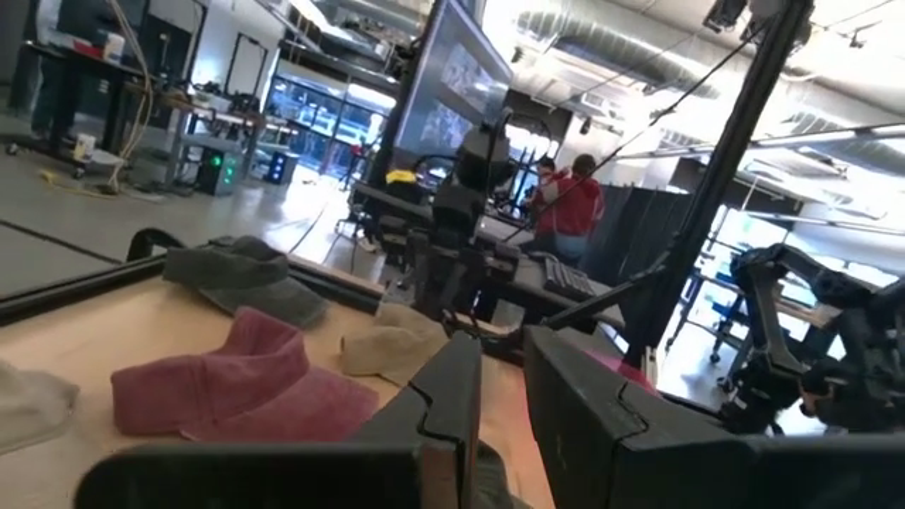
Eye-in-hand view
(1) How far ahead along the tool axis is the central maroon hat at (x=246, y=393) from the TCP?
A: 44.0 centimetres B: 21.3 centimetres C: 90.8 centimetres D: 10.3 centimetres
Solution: B
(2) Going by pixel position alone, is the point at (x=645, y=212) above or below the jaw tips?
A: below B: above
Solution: B
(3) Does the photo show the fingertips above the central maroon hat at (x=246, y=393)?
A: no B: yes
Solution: B
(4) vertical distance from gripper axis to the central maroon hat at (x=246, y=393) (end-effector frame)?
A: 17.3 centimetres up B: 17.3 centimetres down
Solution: B
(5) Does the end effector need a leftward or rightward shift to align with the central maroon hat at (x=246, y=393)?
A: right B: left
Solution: B
